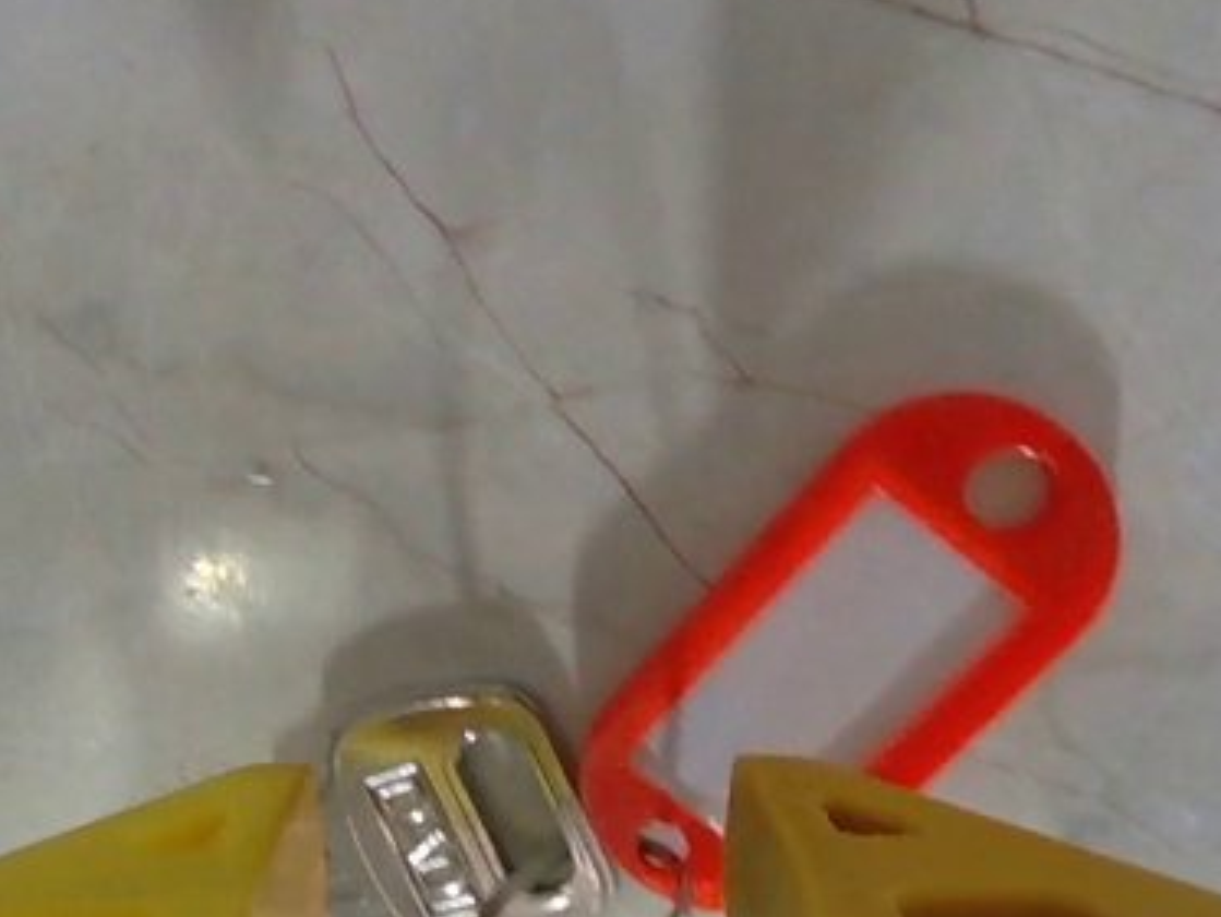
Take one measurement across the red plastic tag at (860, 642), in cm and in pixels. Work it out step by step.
Real size ≈ 4.9 cm
Endpoints: (630, 873), (1068, 435)
Apparent size = √((1068 − 630)² + (873 − 435)²) = 619 px
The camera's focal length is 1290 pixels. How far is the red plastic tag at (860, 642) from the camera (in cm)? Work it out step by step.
Distance from the camera = focal length × real size ÷ apparent size = 1290 × 4.9 ÷ 619 = 10.2 cm
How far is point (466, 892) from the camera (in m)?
0.110
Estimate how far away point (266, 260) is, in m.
0.100
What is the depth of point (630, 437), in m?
0.098
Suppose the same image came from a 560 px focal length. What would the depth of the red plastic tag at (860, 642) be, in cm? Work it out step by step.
Distance from the camera = focal length × real size ÷ apparent size = 560 × 4.9 ÷ 619 = 4.4 cm
